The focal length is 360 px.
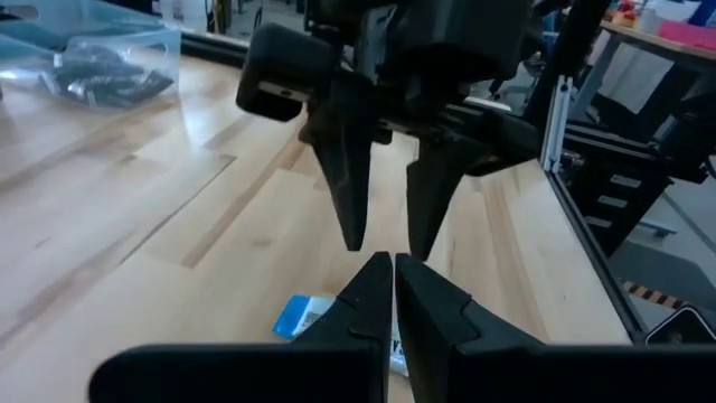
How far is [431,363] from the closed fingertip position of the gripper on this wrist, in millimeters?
40

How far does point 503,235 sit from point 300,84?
0.256 m

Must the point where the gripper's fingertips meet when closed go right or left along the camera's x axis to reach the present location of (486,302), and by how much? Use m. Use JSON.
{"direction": "right", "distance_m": 0.083}

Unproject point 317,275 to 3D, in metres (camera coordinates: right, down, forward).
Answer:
(-0.032, 0.051, 0.261)

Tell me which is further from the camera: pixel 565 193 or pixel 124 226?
pixel 565 193

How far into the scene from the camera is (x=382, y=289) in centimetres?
7.9

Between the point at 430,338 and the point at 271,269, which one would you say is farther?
the point at 271,269

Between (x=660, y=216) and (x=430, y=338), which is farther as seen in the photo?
(x=660, y=216)

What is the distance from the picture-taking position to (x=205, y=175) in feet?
1.105

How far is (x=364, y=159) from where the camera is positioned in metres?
0.195

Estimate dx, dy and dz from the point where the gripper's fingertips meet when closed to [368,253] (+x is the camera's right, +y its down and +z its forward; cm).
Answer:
(-0.4, 2.0, 18.2)

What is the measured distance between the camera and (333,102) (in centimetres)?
18.1

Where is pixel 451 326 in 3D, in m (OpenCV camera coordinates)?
(0.016, 0.021, 0.064)

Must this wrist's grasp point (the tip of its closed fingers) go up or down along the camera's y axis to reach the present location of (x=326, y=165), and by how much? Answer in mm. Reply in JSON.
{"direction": "up", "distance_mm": 43}

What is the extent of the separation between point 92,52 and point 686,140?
2.680 feet

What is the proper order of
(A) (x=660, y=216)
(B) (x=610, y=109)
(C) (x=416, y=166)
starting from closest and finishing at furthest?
1. (C) (x=416, y=166)
2. (A) (x=660, y=216)
3. (B) (x=610, y=109)

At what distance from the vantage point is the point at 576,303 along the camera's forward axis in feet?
0.944

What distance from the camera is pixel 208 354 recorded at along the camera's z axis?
3.5cm

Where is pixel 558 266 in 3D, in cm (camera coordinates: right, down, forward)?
(17.7, 5.6, 32.3)

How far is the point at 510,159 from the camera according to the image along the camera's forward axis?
23.9 centimetres

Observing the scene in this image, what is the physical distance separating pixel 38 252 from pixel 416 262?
0.261 metres

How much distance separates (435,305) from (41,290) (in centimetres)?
24.7

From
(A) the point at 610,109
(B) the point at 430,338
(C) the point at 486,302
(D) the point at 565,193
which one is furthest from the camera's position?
(A) the point at 610,109

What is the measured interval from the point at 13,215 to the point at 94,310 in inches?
4.55

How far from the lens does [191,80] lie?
0.526m

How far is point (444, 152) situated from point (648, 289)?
6.772 ft

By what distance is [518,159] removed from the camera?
23.6 centimetres
